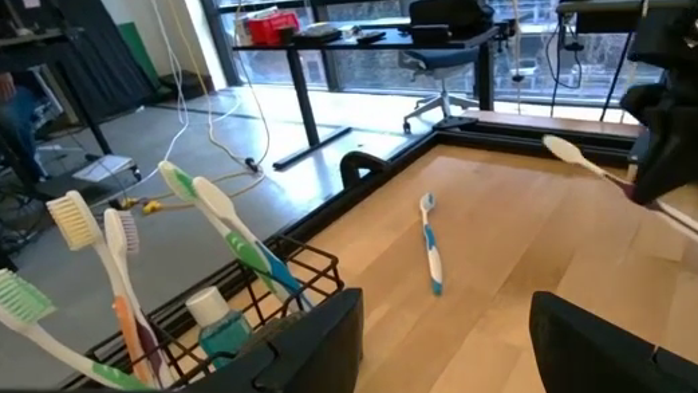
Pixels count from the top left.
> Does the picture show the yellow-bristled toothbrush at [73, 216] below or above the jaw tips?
Above.
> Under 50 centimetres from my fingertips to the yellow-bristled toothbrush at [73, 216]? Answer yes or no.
Yes.
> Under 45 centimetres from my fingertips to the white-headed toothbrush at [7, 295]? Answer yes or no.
Yes.
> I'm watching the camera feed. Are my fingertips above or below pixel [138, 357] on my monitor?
Above.
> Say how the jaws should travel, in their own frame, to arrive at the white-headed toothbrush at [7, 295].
19.6 centimetres to the left / 4.1 centimetres down / 8.1 centimetres forward.
